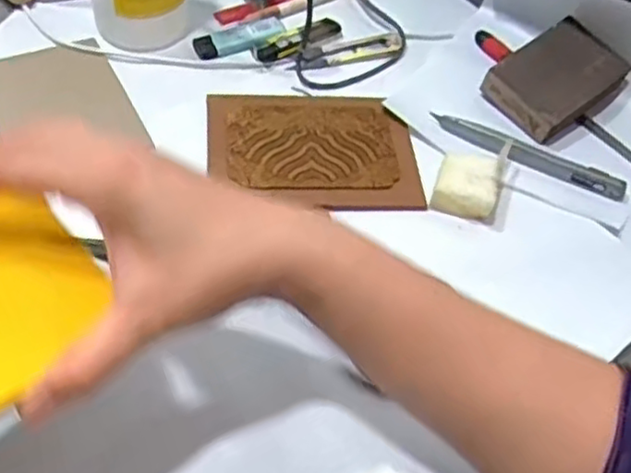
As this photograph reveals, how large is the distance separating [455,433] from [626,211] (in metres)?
0.299

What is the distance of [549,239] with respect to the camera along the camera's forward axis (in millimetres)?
514

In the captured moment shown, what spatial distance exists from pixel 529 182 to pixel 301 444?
0.284 m

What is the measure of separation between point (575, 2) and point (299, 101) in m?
0.252

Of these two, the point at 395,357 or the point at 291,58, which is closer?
the point at 395,357

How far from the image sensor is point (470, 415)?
31.3 cm

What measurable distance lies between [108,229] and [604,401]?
221 mm

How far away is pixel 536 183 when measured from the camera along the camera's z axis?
55.1 centimetres

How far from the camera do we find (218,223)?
0.945 ft

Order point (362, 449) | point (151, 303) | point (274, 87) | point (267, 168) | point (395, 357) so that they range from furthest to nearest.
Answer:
1. point (274, 87)
2. point (267, 168)
3. point (362, 449)
4. point (395, 357)
5. point (151, 303)

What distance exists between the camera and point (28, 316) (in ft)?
0.949

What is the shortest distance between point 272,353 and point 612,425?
0.197 metres

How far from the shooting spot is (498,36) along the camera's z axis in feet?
2.084

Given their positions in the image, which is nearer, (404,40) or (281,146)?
(281,146)

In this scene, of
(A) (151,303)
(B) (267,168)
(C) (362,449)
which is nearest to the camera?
(A) (151,303)

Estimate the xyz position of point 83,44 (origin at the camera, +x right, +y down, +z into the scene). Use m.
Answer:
(-0.195, -0.161, 0.583)

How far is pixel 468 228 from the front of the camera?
510 millimetres

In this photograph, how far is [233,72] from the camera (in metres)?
0.584

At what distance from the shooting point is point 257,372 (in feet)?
1.370

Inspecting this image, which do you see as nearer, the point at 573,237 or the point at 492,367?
the point at 492,367

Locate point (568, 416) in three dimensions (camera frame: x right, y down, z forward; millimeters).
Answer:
(107, 76, 303)

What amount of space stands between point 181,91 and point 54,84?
0.100 m

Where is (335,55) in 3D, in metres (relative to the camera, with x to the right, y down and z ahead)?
(0.017, -0.156, 0.608)
